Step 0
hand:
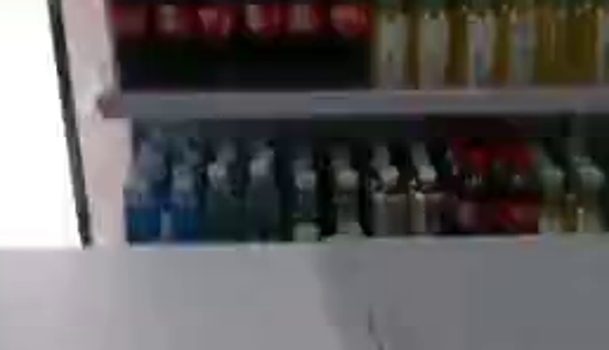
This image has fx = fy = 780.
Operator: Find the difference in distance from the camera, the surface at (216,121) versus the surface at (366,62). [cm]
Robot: Around 21cm deeper.
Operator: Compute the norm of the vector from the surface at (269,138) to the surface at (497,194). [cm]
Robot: Just about 45cm.
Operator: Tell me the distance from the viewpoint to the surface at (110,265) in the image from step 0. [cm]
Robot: 55cm or so.
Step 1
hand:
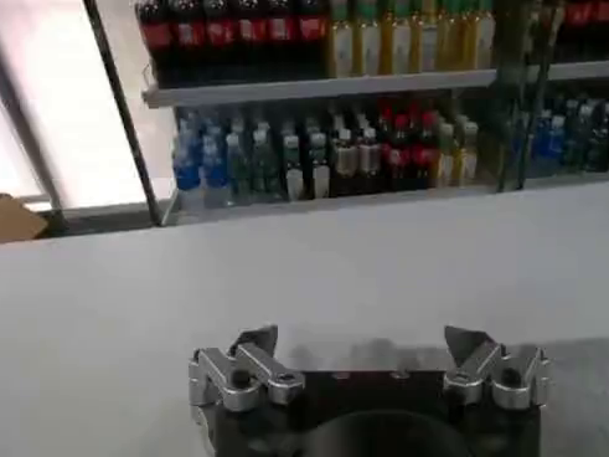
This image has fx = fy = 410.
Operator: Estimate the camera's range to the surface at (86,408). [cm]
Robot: Depth: 21cm.
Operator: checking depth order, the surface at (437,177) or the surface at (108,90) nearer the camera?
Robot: The closer one is the surface at (437,177).
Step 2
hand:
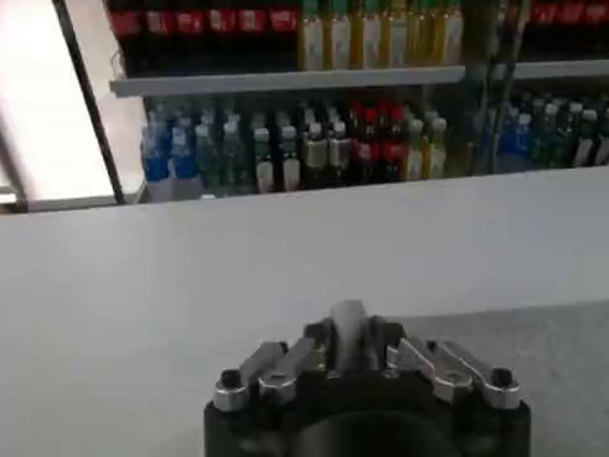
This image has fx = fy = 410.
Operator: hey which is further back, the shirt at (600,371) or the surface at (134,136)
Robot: The surface at (134,136) is more distant.
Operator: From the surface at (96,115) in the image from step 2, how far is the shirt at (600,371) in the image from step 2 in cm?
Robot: My estimate is 102cm.
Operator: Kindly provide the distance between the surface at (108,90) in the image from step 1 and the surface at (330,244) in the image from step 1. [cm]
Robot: Straight line: 162cm.
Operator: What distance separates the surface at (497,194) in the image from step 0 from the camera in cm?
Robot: 136cm or so.
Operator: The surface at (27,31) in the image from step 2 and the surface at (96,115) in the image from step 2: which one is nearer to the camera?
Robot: The surface at (96,115) in the image from step 2, I think.
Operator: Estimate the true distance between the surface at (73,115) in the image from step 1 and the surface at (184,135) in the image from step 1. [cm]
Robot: Just about 76cm.
